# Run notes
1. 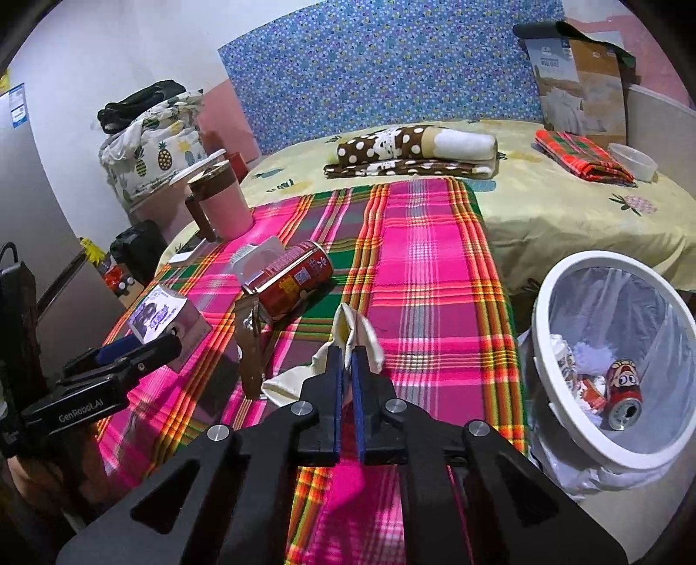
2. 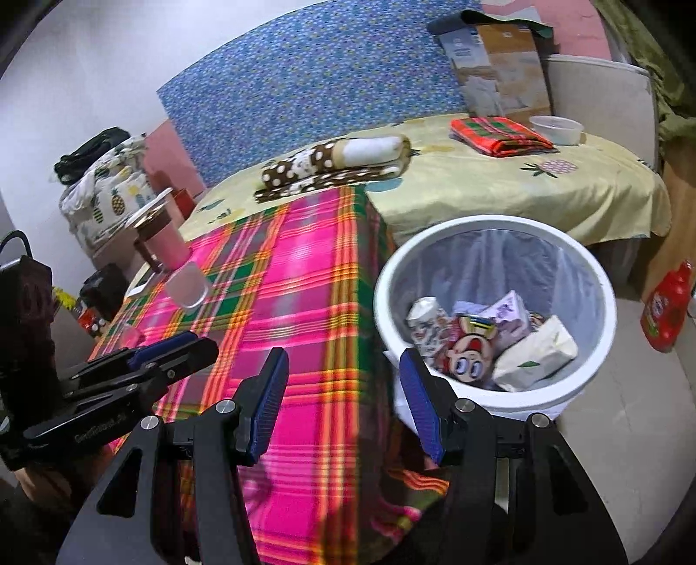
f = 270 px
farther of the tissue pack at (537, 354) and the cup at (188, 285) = The cup
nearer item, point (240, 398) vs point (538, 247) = Point (240, 398)
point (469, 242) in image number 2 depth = 303 mm
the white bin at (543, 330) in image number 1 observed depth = 163 mm
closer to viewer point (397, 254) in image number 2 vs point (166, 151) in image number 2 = Point (397, 254) in image number 2
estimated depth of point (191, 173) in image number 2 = 1405 mm
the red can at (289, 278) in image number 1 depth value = 244 mm
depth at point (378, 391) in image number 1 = 89 mm
